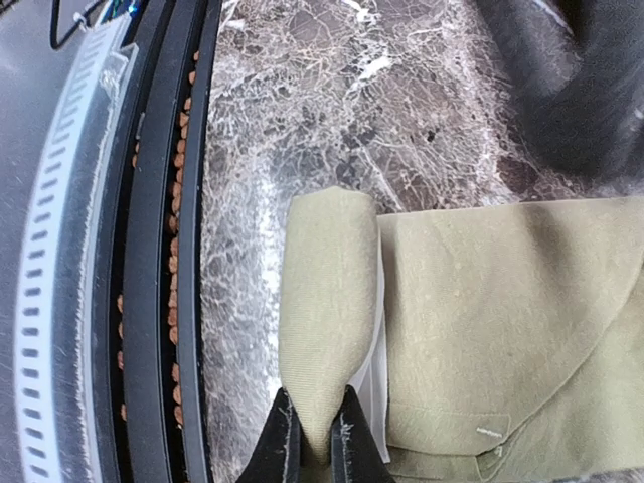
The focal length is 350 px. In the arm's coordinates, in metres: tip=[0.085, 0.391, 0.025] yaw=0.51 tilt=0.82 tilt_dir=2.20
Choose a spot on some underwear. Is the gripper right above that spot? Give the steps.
Underwear: at (483, 302)
Going straight down, the gripper lands at: (314, 416)
Gap right in the image ≈ 0.056 m
Gap up in the image ≈ 0.032 m
Image right, in the arm's axes = (cos(yaw), sin(yaw)) = (cos(0.51), sin(0.51)) = (0.873, 0.488)
Image up, in the arm's axes = (-sin(yaw), cos(yaw)) = (-0.488, 0.873)
Move = gap right · image right + gap up · image up = 0.056 · (0.873, 0.488) + 0.032 · (-0.488, 0.873) = (0.033, 0.055) m
Goal = tip + move = (0.085, 0.391) + (0.033, 0.055) = (0.118, 0.446) m
Distance to move = √(0.033² + 0.055²) = 0.064 m
Lined up (within 0.02 m)? 0.064 ≥ 0.02, so no
